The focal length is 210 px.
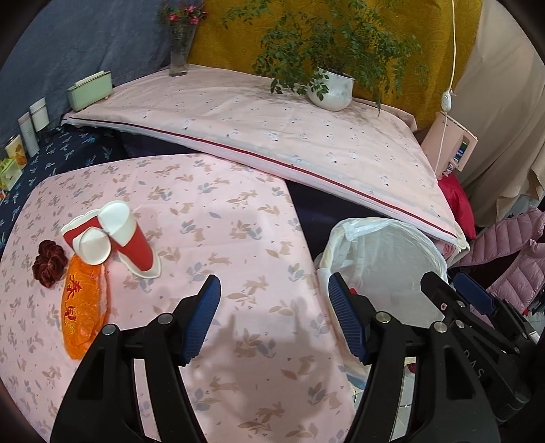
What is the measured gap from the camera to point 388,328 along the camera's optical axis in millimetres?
66

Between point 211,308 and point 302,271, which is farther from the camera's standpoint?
point 302,271

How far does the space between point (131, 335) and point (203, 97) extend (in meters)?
0.668

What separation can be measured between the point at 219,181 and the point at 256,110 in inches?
10.91

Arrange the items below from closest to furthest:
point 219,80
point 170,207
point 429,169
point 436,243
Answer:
point 170,207 < point 436,243 < point 429,169 < point 219,80

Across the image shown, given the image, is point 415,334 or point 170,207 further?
point 170,207

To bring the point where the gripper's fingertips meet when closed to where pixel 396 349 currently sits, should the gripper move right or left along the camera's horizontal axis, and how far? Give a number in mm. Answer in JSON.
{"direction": "right", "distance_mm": 44}

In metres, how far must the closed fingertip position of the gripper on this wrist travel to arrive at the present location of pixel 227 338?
0.125

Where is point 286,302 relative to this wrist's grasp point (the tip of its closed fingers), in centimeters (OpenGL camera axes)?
(1.6, -6.1, -10.6)

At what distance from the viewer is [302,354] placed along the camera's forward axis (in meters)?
0.197

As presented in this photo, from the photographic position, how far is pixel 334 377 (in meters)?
0.180

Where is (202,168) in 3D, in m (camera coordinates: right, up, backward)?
(-0.133, 0.098, -0.372)

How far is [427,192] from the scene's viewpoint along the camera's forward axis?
41.5cm

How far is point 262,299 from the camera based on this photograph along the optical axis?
0.235 meters

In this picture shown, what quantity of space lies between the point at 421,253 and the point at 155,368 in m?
0.419

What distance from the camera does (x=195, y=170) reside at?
1.199 feet

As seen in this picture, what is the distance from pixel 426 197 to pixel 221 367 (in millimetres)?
514

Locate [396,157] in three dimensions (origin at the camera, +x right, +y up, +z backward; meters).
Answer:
(0.349, 0.180, -0.500)

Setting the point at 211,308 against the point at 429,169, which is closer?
the point at 211,308

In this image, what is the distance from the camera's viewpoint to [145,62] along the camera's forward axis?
0.705 m

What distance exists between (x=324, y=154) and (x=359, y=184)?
3.79 inches

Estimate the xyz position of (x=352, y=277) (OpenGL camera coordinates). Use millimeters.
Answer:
(178, -128, -437)

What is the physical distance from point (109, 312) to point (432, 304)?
0.495 m

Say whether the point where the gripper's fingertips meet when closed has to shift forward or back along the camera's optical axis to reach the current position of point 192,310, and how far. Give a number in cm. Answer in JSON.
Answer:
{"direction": "back", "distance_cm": 4.9}

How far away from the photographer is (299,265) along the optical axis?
27.2 centimetres

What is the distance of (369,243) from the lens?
1.200 feet

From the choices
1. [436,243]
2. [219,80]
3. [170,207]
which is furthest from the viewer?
[219,80]
